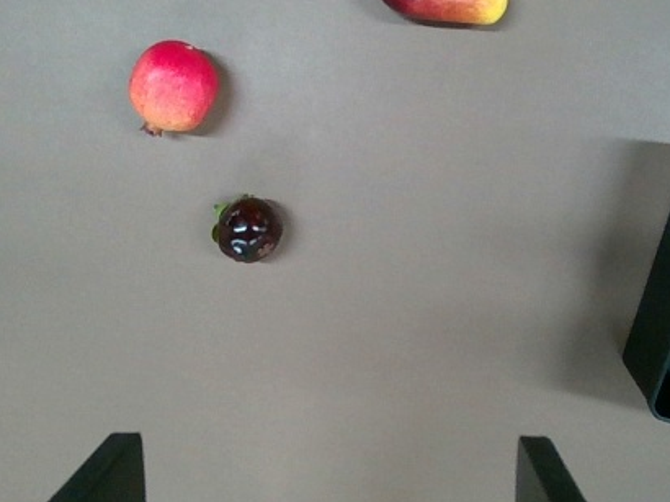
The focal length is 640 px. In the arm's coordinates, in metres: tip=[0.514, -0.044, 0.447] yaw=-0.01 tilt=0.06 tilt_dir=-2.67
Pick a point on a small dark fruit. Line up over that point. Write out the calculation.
Small dark fruit: at (250, 226)
Spot straight below the gripper: (385, 238)
Gap right in the picture ≈ -0.119 m
Gap up in the picture ≈ 0.020 m
Picture right, in the arm's axes = (cos(yaw), sin(yaw)) = (cos(-0.01), sin(-0.01)) = (1.000, -0.010)
Picture up, in the arm's axes = (-sin(yaw), cos(yaw)) = (0.010, 1.000)
Move = gap right × picture right + gap up × picture up = -0.119 × (1.000, -0.010) + 0.020 × (0.010, 1.000) = (-0.119, 0.021) m
New position = tip + move = (0.514, -0.044) + (-0.119, 0.021) = (0.395, -0.023) m
Length of the move = √((-0.119)² + 0.021²) = 0.121 m
Lined up before moving (within 0.02 m)? 0.121 ≥ 0.02, so no
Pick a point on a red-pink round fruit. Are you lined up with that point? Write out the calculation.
Red-pink round fruit: at (174, 84)
Spot straight below the gripper: (385, 238)
Gap right in the picture ≈ -0.174 m
Gap up in the picture ≈ 0.144 m
Picture right, in the arm's axes = (cos(yaw), sin(yaw)) = (cos(-0.01), sin(-0.01)) = (1.000, -0.010)
Picture up, in the arm's axes = (-sin(yaw), cos(yaw)) = (0.010, 1.000)
Move = gap right × picture right + gap up × picture up = -0.174 × (1.000, -0.010) + 0.144 × (0.010, 1.000) = (-0.173, 0.146) m
New position = tip + move = (0.514, -0.044) + (-0.173, 0.146) = (0.341, 0.102) m
Length of the move = √((-0.173)² + 0.146²) = 0.226 m
Lined up (within 0.02 m)? 0.226 ≥ 0.02, so no
